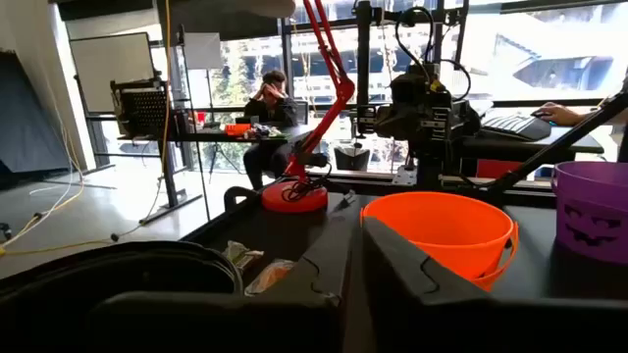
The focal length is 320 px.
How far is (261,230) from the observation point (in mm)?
587

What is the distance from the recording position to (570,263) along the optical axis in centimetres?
44.7

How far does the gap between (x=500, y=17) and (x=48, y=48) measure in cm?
499.0

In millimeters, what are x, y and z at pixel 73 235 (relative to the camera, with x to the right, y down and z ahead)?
(-2018, 467, 2604)

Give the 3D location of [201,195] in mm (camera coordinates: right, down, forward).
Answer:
(-1215, 171, 3347)

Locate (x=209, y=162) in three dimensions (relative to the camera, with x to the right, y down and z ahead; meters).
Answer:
(-1.313, -0.210, 3.884)

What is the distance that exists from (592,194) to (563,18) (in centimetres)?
316.3

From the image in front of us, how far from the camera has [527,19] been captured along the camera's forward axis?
275.6 cm

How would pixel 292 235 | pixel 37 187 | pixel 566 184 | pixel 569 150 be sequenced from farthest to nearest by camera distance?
pixel 37 187
pixel 569 150
pixel 292 235
pixel 566 184

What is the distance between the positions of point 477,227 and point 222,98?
147.42 inches

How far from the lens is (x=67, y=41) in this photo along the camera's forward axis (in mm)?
3810

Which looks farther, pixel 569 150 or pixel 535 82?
pixel 535 82

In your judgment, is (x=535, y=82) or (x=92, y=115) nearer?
(x=535, y=82)

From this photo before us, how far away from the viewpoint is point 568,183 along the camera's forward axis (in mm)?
437

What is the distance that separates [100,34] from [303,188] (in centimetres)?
421.0

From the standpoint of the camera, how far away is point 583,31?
8.728 ft

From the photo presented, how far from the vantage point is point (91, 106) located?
3.801 meters

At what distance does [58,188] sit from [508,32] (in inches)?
201.61

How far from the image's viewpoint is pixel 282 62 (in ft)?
11.371

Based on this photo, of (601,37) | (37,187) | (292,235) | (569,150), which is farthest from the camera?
(37,187)

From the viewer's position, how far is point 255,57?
11.468 feet

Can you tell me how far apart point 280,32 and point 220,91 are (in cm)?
96.9

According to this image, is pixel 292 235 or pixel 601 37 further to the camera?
pixel 601 37
